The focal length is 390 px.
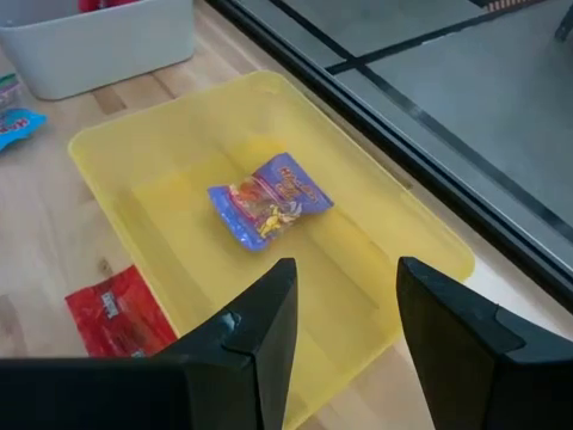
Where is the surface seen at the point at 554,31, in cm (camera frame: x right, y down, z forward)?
(171.6, -117.7, 232.7)

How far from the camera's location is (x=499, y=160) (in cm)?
158.4

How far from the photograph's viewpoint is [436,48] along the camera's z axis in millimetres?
2081

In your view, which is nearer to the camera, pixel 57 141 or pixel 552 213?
pixel 57 141

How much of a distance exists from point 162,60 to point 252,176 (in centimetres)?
20.0

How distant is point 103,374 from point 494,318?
0.064m

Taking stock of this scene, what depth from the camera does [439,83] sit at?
1.886 m

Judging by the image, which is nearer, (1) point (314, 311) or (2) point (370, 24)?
(1) point (314, 311)

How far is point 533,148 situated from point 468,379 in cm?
194.0

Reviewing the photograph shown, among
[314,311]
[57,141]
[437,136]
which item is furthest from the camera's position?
[437,136]

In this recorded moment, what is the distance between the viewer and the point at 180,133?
1.144ft

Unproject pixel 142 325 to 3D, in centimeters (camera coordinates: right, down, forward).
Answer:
(-9.7, 7.5, 27.2)

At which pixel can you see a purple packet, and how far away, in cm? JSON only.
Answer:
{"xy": [271, 201], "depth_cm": 33.4}

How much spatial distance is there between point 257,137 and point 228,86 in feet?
0.225

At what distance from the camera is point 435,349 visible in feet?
0.269

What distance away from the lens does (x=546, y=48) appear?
2195 mm

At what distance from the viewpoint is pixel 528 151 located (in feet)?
5.365

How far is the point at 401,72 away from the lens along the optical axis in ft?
6.284
